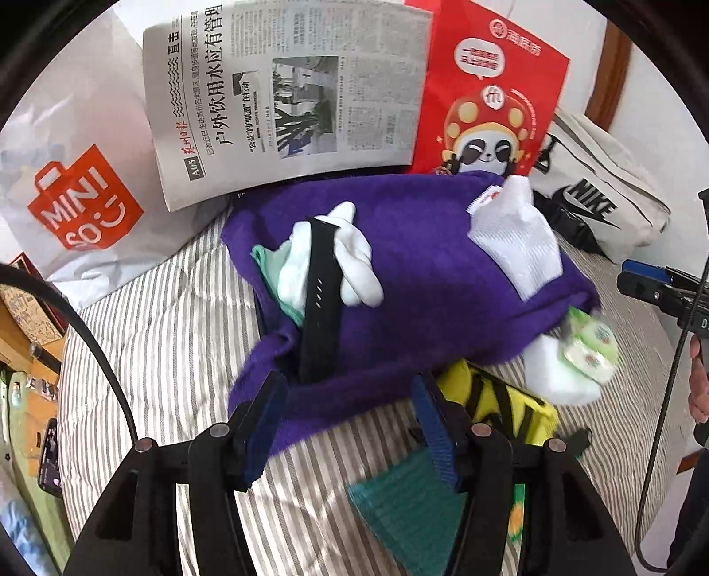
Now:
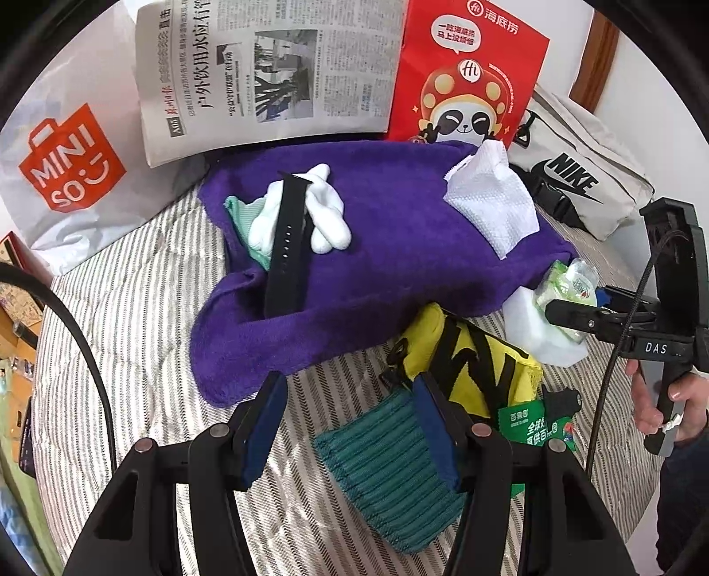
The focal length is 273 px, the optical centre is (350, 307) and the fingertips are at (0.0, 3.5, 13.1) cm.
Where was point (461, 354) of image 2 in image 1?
[486, 416]
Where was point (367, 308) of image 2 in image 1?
[400, 372]
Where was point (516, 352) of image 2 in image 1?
[534, 402]
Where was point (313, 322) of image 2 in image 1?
[351, 388]
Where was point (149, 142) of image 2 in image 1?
[167, 186]
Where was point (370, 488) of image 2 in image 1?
[398, 529]
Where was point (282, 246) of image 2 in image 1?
[314, 302]
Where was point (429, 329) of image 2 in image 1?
[455, 388]
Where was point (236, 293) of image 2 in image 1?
[273, 359]
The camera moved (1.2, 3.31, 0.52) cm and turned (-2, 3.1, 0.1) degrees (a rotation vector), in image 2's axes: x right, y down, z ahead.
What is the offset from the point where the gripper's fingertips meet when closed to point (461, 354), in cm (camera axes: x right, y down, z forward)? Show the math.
Match in image 1: (486, 416)
Lens distortion: too large to triangulate
Estimated depth ≈ 15.4 cm
Right of the camera ≈ 6.8 cm
Down from the camera ≈ 2.8 cm
Offset = (right, down, depth) − fingertips = (6.8, 2.8, 15.4) − (0.0, 3.5, 13.1) = (6.8, -0.7, 2.3) cm
Would the fingertips close on that exact spot? no
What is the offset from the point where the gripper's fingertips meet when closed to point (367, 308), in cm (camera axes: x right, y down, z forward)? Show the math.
Match in image 1: (400, 372)
Lens distortion: small
Without the rotation = (400, 372) rotated by (2, -3.1, -0.1) degrees = (385, 361)
Disparity in y = 361 − 308 = 53 px
Pixels from centre = 361 − 307 = 54 px
Depth = (focal length × move down − pixels from centre × move ahead) ÷ disparity = (273 × 3.31 − 54 × 0.52) ÷ 53 = (903.63 − 28.08) ÷ 53 = 875.55 ÷ 53 = 16.5 cm
Right of the camera = (x − centre x) × depth ÷ focal length = (367 − 350) × 16.5 ÷ 273 = 1.0 cm
Down from the camera = (y − centre y) × depth ÷ focal length = (308 − 307) × 16.5 ÷ 273 = 0.1 cm
Offset = (right, down, depth) − fingertips = (1.0, 0.1, 16.5) − (0.0, 3.5, 13.1) = (1.0, -3.4, 3.4) cm
Would the fingertips close on that exact spot? no
